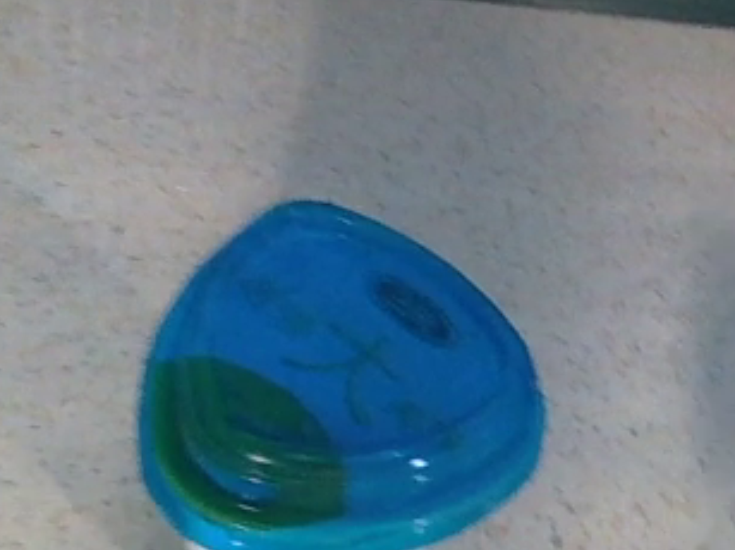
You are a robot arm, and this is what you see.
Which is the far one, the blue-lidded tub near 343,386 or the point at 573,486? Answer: point at 573,486
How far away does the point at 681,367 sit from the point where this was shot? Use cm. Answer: 38.9
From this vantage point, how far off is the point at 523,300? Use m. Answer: 0.396
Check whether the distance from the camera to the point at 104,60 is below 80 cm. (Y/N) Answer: Y
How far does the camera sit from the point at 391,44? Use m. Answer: 0.512
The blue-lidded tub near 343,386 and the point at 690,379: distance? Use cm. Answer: 21.3
